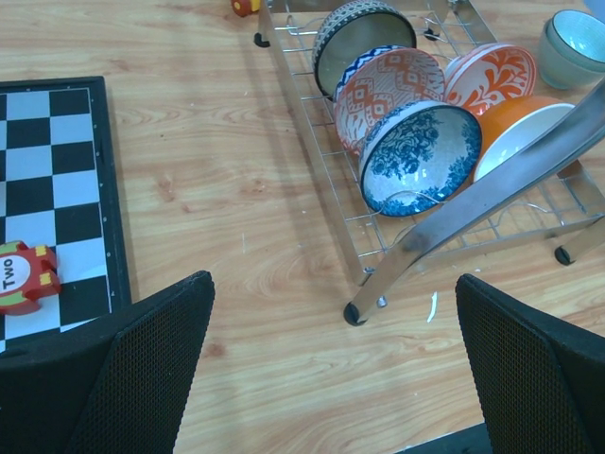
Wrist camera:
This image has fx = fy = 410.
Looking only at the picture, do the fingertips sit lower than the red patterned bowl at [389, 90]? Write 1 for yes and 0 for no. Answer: 1.
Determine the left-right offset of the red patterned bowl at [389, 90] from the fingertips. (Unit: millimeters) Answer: Roughly 49 millimeters to the right.
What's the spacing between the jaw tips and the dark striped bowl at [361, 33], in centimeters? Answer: My estimate: 33.4 centimeters.
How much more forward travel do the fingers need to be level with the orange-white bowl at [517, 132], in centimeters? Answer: Roughly 22.2 centimeters.
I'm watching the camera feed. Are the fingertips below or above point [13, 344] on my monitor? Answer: The fingertips appear above point [13, 344] in the camera image.
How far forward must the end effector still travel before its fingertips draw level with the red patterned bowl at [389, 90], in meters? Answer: 0.275 meters in the pointing direction.
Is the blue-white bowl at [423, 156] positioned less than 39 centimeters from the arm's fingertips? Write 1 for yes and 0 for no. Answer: 1
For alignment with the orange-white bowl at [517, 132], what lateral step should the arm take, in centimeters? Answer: Maybe 16.0 centimeters to the right.
